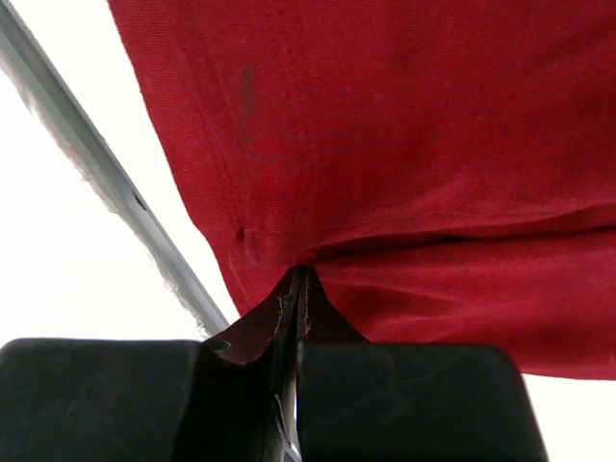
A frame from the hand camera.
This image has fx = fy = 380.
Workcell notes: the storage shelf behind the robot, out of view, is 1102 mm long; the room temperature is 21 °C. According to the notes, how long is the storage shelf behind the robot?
1102 mm
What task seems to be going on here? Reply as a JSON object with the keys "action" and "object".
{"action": "handling or folding", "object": "red cloth"}
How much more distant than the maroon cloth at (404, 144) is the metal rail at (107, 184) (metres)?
0.029 metres
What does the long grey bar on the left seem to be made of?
Metal
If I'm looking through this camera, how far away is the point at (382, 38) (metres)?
0.097 metres
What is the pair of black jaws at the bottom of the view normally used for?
Gripping and holding objects
